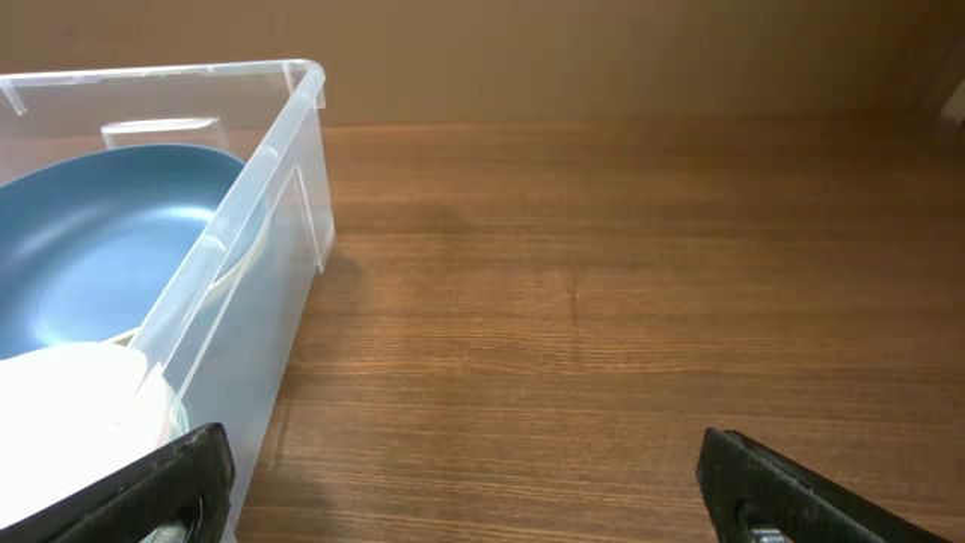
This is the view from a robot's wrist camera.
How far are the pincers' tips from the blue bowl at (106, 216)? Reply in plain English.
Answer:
The straight-line distance between the gripper tips and the blue bowl is 40 cm.
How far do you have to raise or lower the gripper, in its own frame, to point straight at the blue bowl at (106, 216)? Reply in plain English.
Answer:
For the arm to point straight at the blue bowl at (106, 216), its up/down shift in gripper coordinates is 4 cm down.
